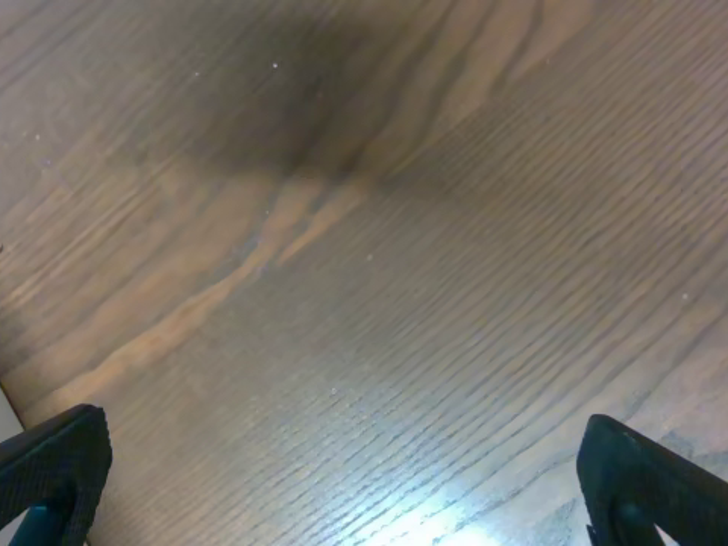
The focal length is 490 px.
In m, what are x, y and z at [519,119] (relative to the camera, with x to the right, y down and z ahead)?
(0.079, -0.079, 0.255)

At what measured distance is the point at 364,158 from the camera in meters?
0.262

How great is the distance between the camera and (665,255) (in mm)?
246

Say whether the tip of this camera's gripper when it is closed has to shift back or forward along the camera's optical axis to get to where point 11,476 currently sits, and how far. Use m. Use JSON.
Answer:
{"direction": "back", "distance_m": 0.027}

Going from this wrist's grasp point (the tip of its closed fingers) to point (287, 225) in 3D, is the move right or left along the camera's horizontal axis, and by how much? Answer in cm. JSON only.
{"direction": "left", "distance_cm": 3.6}

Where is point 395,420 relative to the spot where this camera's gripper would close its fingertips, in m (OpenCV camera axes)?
(0.021, 0.041, 0.159)

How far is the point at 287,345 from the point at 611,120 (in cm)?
20.1

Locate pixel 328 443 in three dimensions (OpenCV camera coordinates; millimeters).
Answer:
(-19, 89, 256)

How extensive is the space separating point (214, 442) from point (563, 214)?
21.7 centimetres

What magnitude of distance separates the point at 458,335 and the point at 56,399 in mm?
229

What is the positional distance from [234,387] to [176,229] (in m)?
0.093

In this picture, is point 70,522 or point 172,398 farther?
point 172,398

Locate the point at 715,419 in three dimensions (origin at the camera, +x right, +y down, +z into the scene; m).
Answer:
(0.165, 0.069, 0.240)

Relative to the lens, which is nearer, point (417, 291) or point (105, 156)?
point (417, 291)

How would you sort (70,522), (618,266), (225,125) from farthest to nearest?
(225,125) → (618,266) → (70,522)

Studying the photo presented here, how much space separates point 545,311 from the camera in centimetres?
25.0

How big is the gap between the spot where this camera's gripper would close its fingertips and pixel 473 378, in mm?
169

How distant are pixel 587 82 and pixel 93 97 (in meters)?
0.273

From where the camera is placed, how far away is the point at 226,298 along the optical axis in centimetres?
26.5

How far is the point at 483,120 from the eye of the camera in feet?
0.844

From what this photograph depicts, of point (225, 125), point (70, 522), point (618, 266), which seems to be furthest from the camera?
point (225, 125)

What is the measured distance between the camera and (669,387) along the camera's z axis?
242 millimetres

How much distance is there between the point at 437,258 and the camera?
10.07 inches

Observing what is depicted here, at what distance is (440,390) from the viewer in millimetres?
253

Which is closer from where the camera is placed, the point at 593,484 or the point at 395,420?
the point at 593,484

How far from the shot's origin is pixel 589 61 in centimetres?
25.4

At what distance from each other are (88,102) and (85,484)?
0.262 m
